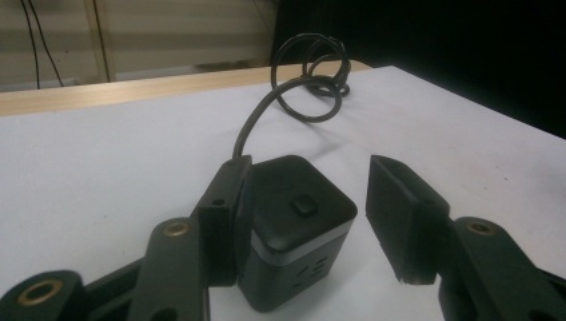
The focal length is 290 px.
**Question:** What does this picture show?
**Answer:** A black cube-shaped device with a cable sits on a white surface between the two dark jaws of a gripper.

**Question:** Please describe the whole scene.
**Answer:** A dark gripper reaches in from the bottom of the view, with its two jaws on either side of a black cube that has slots on one face and a grey band around it. A dark cable lies coiled behind the cube on a white tabletop. Beyond the table's light wooden edge there is a pale background on the left and a very dark area on the right.

**Question:** For the log: distance between the spot at (163, 114) and the small black plastic power cube at (294, 226)? In centimeters, please. Just the number.
**Answer:** 22.3

**Question:** What depth does the camera see the small black plastic power cube at (294, 226) at? In centimeters, please. Just the number.
**Answer:** 13.8

**Question:** Where along the depth axis is the spot at (399, 20), counting from the camera? In centimeters, please. Just the number.
**Answer:** 83.6

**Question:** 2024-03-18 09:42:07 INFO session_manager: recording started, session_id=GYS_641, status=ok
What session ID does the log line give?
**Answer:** The session ID is GYS_641.

